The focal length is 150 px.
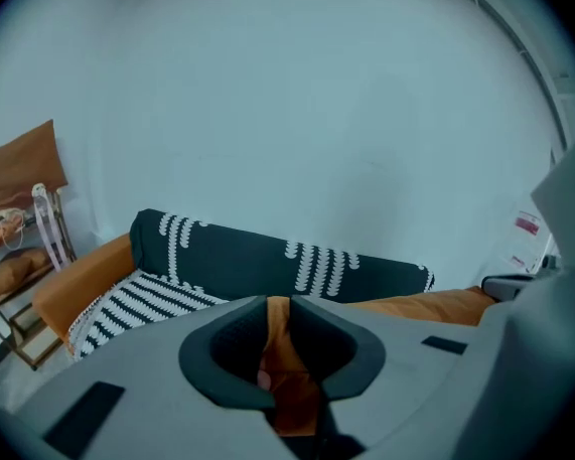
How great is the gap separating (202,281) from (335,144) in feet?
2.585

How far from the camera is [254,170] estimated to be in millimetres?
536

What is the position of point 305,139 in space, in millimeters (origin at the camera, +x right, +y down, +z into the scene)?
(66, -317, 483)

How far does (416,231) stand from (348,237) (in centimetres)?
33.6

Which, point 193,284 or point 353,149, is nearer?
point 353,149

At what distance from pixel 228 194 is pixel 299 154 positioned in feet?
1.050

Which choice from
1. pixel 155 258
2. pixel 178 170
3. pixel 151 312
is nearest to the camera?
pixel 151 312

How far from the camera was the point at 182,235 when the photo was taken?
0.599 m

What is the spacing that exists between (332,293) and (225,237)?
1.678 ft

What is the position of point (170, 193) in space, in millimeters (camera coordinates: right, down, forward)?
(-545, -165, 591)

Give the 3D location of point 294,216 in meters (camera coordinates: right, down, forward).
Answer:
(0.028, -0.052, 0.601)

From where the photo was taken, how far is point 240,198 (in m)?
0.584

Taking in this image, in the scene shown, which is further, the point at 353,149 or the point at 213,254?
the point at 213,254

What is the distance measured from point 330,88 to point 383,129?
0.240m

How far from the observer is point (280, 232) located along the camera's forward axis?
0.631 m

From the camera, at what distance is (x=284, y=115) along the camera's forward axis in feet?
1.484

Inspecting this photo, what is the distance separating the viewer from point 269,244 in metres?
0.615

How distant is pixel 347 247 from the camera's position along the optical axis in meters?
0.640

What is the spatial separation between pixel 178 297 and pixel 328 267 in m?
0.651

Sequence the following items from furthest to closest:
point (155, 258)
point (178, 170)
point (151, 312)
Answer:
point (155, 258) → point (178, 170) → point (151, 312)

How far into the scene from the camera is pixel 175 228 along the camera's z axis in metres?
0.599

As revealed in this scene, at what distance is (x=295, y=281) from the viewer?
2.002ft

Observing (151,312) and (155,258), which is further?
(155,258)
